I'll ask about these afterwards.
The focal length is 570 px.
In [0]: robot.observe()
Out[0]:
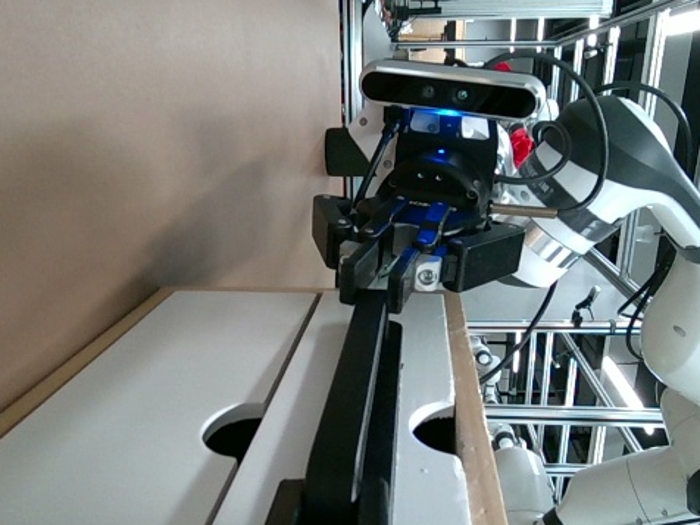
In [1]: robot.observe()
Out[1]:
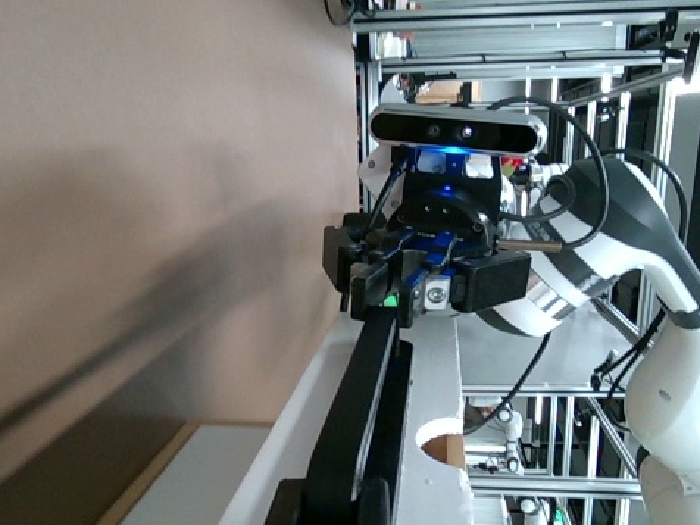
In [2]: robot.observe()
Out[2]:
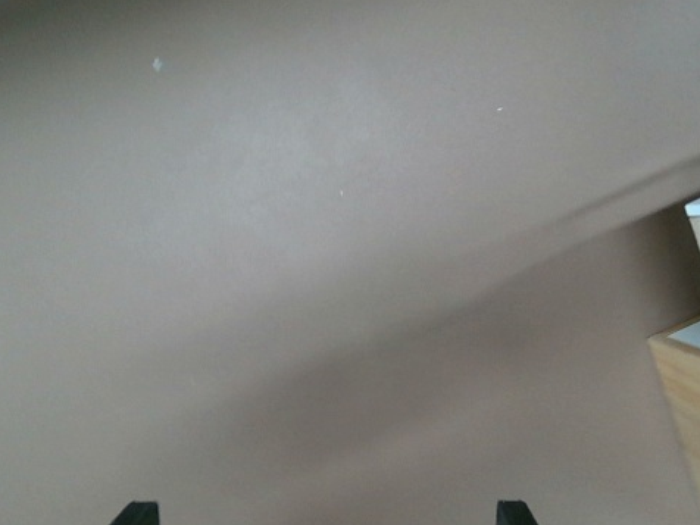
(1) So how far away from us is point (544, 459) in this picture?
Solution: Depth: 55.4 cm.
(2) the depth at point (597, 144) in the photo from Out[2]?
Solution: I'd say 53.2 cm.
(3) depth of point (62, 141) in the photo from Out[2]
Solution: Maybe 50.3 cm.
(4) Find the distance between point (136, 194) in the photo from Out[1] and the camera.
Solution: It's roughly 37.0 cm from the lens.
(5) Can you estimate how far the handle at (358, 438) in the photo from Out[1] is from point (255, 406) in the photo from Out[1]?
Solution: Best guess: 46.2 cm.
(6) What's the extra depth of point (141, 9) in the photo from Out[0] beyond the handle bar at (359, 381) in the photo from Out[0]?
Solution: Around 18.9 cm, I think.
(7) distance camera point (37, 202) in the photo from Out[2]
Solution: About 50.5 cm from the camera.
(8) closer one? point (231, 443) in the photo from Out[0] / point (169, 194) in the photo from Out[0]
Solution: Point (231, 443) in the photo from Out[0] is closest.
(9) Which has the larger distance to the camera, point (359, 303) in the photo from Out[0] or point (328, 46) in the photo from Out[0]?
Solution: Point (328, 46) in the photo from Out[0], it's more distant.
